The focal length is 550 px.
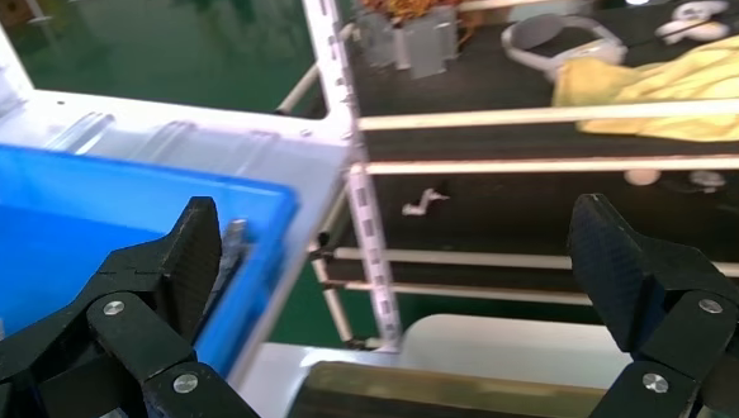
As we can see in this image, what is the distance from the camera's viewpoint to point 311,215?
53.2 cm

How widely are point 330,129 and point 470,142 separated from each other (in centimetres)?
61.7

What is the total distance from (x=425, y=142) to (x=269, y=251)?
0.850 m

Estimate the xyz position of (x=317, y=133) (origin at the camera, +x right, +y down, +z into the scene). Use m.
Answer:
(-0.063, -0.091, 0.657)

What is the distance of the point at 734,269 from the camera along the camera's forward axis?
1178 mm

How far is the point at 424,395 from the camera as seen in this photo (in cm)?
66.9

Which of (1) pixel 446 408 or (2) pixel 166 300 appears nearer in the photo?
(2) pixel 166 300

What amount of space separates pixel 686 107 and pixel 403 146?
55.6 cm

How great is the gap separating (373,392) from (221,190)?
338 millimetres

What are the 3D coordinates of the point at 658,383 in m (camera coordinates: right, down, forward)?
(0.044, 0.027, 0.086)

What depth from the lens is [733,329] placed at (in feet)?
0.325

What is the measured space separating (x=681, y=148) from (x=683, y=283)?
3.631 feet

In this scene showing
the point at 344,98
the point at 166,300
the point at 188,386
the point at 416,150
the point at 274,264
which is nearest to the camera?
the point at 188,386

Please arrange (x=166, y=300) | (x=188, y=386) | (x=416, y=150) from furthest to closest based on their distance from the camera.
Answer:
(x=416, y=150), (x=166, y=300), (x=188, y=386)

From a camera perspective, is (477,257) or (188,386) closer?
(188,386)

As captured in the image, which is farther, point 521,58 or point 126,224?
point 521,58

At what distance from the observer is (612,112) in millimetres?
1053

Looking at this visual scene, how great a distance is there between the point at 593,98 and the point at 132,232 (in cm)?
98.5

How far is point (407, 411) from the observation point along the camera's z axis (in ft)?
2.160

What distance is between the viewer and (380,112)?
1.338 m

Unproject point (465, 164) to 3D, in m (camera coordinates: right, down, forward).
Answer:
(0.203, -0.096, 1.167)

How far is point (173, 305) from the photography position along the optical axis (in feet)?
0.397

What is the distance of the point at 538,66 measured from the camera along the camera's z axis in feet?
4.467
